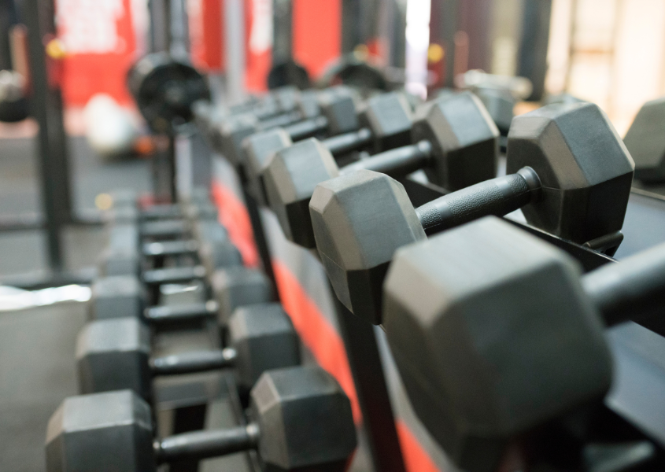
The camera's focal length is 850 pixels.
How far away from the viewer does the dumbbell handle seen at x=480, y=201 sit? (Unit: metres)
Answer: 0.803
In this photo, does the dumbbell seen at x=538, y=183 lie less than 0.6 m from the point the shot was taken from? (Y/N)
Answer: N
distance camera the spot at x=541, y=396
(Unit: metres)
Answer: 0.558
